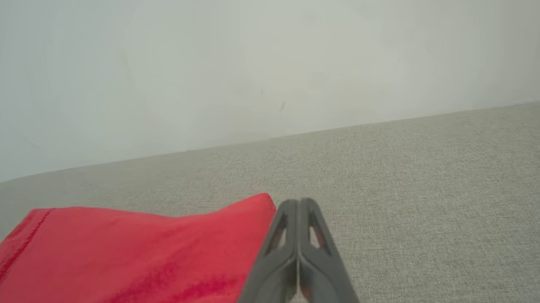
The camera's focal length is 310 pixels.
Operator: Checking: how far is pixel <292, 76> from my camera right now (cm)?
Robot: 57.5 cm
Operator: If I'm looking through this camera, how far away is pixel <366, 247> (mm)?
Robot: 203 mm
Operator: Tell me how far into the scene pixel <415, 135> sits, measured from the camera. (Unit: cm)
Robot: 34.6 cm
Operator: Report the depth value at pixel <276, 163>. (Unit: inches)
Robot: 14.1 in
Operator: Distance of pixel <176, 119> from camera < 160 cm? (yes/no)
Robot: yes
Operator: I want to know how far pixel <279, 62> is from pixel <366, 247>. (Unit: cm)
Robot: 43.2 cm
